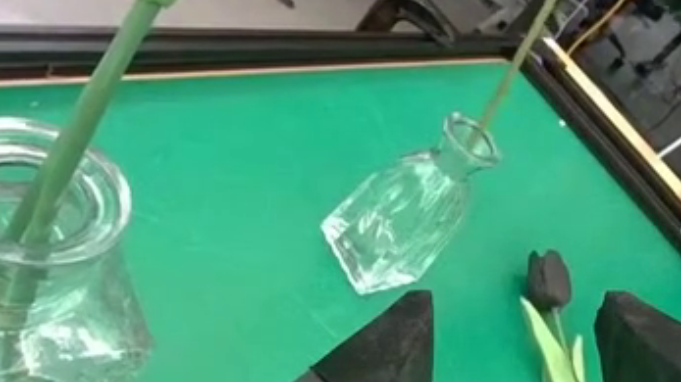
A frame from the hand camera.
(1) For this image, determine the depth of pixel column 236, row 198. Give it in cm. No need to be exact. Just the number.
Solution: 38
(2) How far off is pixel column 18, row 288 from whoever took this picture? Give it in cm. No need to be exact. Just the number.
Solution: 16
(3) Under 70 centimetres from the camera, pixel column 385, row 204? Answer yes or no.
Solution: Yes
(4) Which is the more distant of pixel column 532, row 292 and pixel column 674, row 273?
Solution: pixel column 674, row 273
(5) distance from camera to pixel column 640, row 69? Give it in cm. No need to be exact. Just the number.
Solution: 333
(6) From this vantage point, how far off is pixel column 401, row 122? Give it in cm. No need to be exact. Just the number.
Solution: 52
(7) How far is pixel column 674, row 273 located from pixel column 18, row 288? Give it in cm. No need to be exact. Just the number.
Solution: 60
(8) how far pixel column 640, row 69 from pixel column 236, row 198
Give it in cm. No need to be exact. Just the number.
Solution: 349
